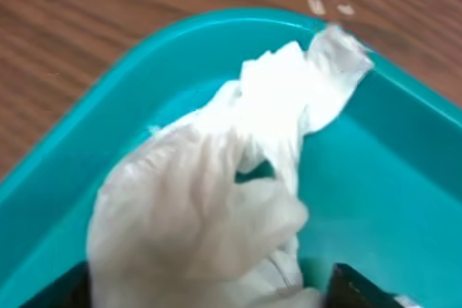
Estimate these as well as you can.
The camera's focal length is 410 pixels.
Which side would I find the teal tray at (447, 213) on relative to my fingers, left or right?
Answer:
Right
